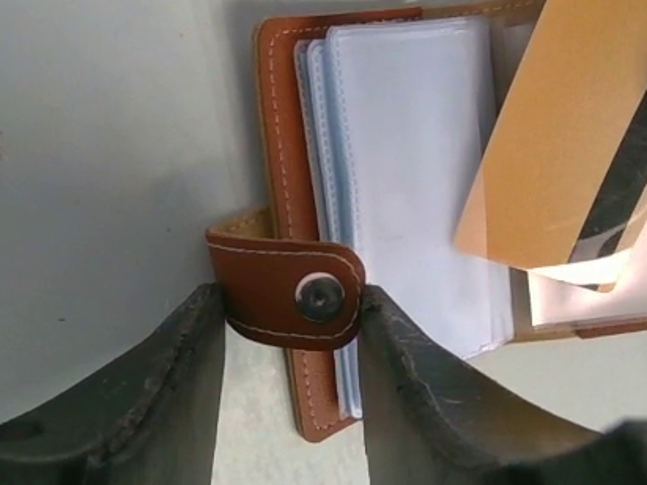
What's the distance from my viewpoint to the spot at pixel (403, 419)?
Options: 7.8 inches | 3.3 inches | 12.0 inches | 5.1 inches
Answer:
3.3 inches
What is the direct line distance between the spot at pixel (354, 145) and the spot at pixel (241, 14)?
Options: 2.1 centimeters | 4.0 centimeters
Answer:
4.0 centimeters
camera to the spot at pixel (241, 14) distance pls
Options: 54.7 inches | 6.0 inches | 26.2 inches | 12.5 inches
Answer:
6.0 inches
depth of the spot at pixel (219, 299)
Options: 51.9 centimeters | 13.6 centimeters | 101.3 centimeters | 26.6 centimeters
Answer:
13.6 centimeters
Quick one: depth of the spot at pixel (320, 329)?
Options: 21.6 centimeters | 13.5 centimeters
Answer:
13.5 centimeters
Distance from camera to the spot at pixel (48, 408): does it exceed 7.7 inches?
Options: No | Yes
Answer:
No
